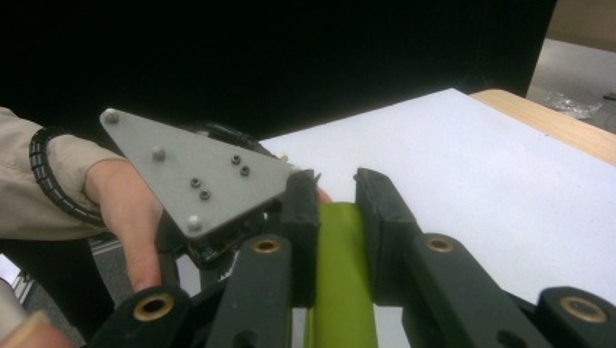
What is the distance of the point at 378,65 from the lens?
1055 mm

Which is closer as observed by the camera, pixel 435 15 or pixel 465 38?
pixel 435 15

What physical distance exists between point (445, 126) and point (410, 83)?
779mm

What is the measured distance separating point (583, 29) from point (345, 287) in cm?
203.6

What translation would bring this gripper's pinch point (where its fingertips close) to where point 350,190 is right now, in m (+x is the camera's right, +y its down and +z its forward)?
(0.044, 0.010, 0.275)

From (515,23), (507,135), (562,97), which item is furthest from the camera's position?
(562,97)

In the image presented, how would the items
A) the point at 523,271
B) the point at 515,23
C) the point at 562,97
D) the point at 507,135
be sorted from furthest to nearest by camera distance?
1. the point at 562,97
2. the point at 515,23
3. the point at 507,135
4. the point at 523,271

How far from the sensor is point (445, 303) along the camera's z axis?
0.178 ft

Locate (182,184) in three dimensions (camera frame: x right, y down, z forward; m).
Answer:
(-0.058, 0.004, 0.146)

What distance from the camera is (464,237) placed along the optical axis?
0.306 metres

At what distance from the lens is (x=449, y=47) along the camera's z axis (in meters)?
1.238

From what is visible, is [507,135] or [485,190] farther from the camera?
[507,135]

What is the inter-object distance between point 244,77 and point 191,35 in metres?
0.157

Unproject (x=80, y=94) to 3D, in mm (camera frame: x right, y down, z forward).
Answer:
(-450, -161, 621)

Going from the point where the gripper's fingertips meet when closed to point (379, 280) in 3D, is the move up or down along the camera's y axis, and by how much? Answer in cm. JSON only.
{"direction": "down", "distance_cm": 1.8}

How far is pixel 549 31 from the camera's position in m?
1.632

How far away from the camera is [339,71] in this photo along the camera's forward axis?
0.971 metres

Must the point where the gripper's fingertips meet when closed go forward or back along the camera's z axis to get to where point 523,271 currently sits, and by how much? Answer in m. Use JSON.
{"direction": "forward", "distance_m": 0.155}

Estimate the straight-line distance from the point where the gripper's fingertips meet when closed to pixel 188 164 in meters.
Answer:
0.075

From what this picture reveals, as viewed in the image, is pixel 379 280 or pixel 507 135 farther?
pixel 507 135

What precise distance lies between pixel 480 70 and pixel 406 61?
0.510 m

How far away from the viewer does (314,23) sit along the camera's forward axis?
87.1 cm

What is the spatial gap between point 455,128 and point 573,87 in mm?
1950

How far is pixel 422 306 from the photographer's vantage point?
6.9 cm

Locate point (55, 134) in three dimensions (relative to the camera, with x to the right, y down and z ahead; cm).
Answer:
(-18.9, -3.1, 23.6)

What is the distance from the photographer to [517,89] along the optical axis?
1313mm

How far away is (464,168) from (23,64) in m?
0.751
